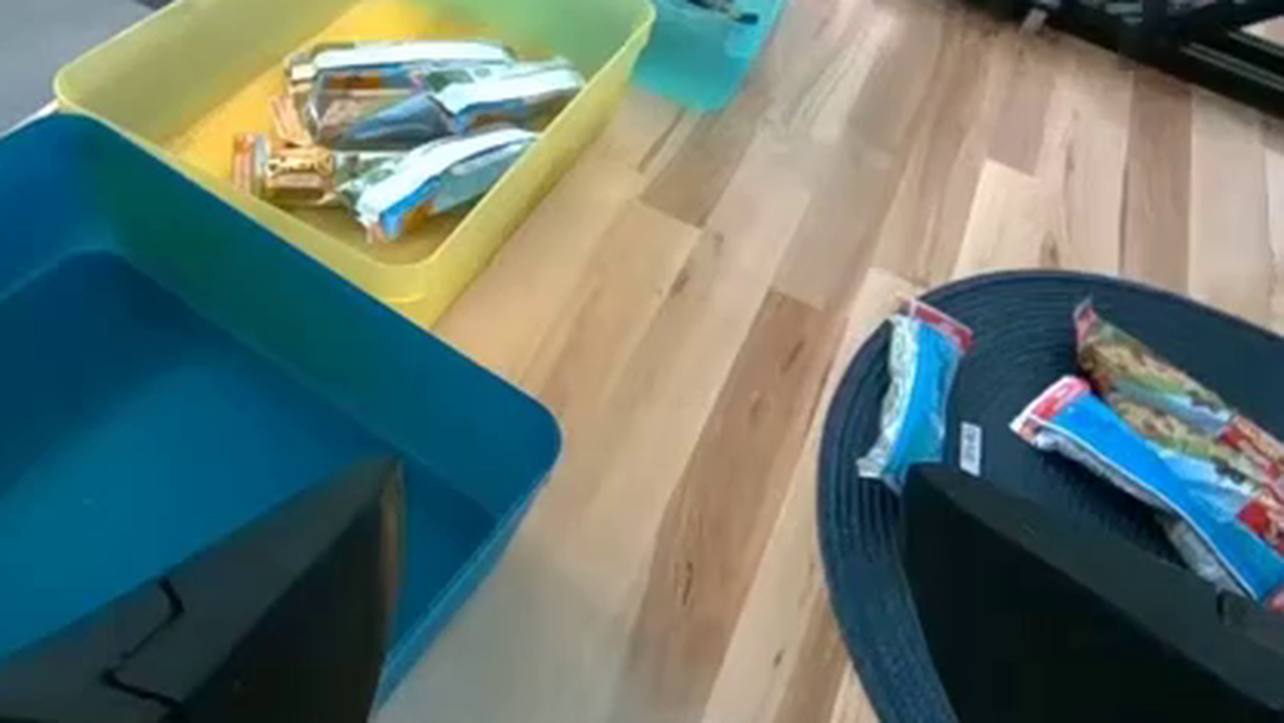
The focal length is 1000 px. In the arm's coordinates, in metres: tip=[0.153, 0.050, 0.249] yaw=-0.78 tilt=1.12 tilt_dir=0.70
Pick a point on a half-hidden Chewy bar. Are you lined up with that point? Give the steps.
Half-hidden Chewy bar: at (928, 339)
Spot straight below the gripper: below the image
Offset right in the image: about 0.199 m
Offset up in the image: about 0.269 m
Image right, in the arm's axes = (cos(yaw), sin(yaw)) = (cos(-0.78), sin(-0.78)) = (0.711, -0.703)
Image up, in the arm's axes = (-sin(yaw), cos(yaw)) = (0.703, 0.711)
Move = offset right * image right + offset up * image up = 0.199 * (0.711, -0.703) + 0.269 * (0.703, 0.711) = (0.331, 0.051) m
New position = tip + move = (0.153, 0.050) + (0.331, 0.051) = (0.484, 0.101) m
Length of the move = sqrt(0.331^2 + 0.051^2) = 0.335 m
Lined up (within 0.02 m)? 0.335 >= 0.02, so no
